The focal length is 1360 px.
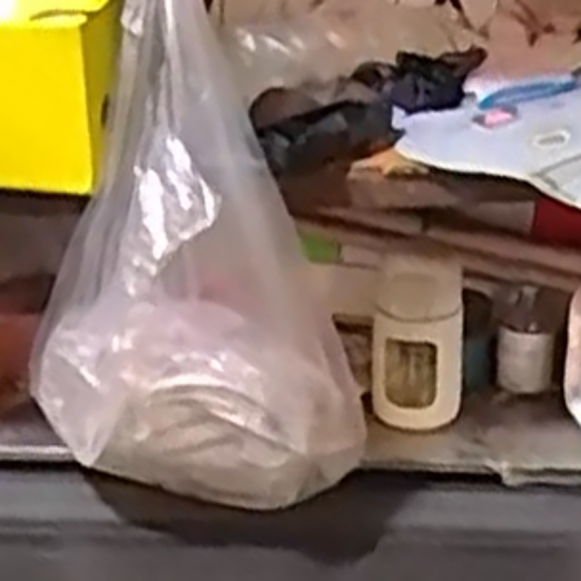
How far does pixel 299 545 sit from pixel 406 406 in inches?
7.03

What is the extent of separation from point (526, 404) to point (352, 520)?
0.23 m

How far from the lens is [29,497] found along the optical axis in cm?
109.0

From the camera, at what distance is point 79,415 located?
1.04 meters

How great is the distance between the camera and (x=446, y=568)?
0.99 metres

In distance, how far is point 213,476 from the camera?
3.240 ft

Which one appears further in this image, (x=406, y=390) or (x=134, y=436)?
(x=406, y=390)

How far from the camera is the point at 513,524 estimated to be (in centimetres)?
105.4

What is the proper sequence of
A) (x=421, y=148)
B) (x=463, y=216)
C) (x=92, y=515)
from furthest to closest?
(x=463, y=216), (x=92, y=515), (x=421, y=148)

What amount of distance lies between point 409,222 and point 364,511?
265mm

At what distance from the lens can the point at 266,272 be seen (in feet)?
3.12

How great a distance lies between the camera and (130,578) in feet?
3.34

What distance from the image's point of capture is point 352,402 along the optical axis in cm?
101.5

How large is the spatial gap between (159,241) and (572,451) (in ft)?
1.37

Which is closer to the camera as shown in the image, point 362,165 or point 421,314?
point 362,165

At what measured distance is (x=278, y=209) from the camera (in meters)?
0.95

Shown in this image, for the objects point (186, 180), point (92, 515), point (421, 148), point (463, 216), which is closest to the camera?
point (186, 180)

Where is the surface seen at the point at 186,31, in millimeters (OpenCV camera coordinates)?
(-67, -168, 905)

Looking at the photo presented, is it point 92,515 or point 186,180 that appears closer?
point 186,180

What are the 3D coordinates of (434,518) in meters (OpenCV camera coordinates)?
(0.114, 0.181, 1.069)

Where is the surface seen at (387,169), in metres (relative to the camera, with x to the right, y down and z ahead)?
(0.069, -0.086, 0.972)

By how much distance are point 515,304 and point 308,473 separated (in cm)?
33.2

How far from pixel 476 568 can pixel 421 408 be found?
18.0 centimetres
